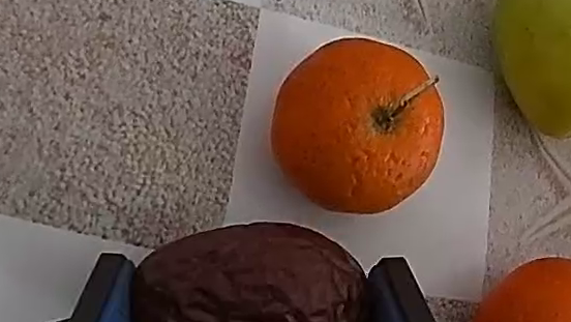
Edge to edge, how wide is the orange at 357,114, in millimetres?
about 35mm
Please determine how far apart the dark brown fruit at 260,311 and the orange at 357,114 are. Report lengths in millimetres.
about 41mm
